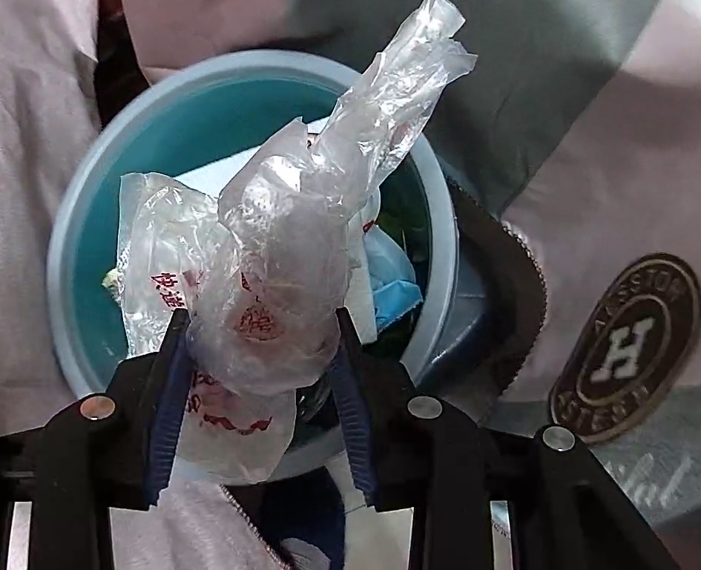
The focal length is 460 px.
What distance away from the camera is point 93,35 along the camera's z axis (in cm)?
34.0

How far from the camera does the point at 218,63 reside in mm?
233

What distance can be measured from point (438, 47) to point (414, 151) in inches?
4.35

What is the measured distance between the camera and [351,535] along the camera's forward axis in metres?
0.579

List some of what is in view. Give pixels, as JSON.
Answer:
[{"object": "crumpled clear plastic bag", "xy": [289, 251]}]

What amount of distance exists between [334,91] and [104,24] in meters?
0.338

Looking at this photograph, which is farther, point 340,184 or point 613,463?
point 613,463

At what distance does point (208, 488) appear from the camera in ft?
0.861

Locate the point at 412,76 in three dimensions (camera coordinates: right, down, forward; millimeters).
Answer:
(14, -42, 87)

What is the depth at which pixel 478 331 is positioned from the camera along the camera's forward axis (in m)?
0.466

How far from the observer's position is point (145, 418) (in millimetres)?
75

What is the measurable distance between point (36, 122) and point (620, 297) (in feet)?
1.245

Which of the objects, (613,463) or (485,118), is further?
(485,118)

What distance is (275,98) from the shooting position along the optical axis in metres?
0.249

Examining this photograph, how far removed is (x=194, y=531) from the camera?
0.239 meters

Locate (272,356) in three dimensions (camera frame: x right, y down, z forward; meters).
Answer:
(-0.017, 0.016, 0.101)

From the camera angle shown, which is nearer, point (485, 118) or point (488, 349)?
point (485, 118)

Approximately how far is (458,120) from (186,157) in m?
0.181
